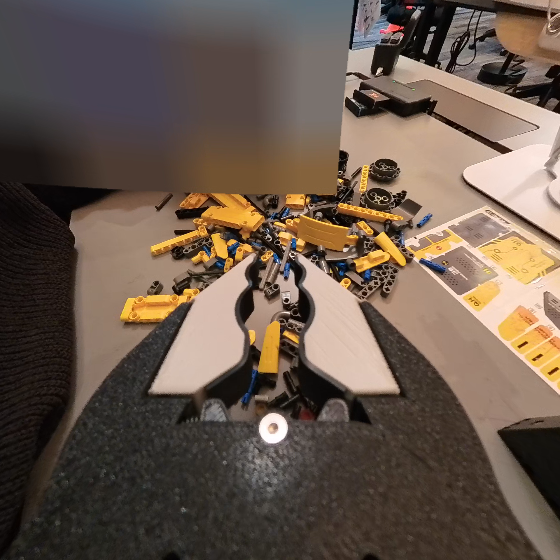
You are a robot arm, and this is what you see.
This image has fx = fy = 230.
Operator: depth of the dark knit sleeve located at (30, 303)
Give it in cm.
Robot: 19.1
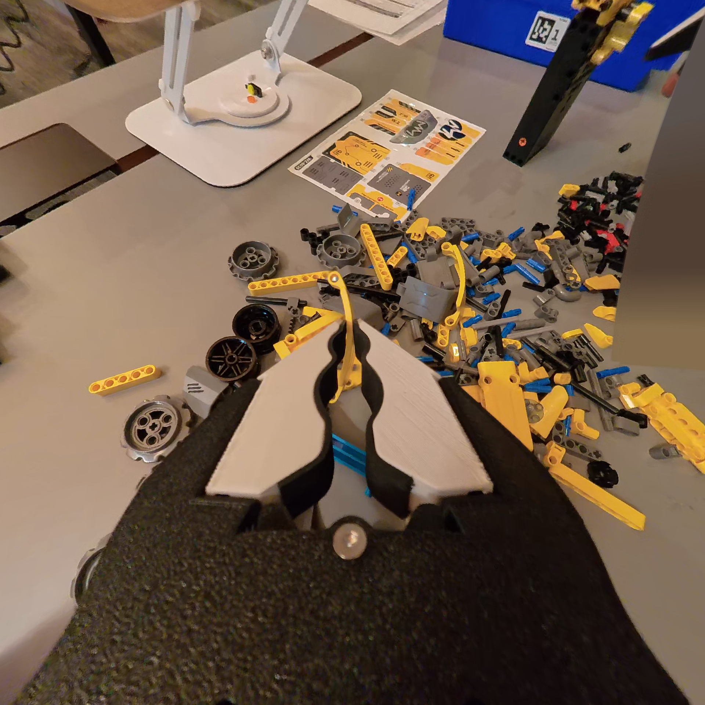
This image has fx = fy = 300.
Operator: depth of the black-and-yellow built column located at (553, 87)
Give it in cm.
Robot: 25.6
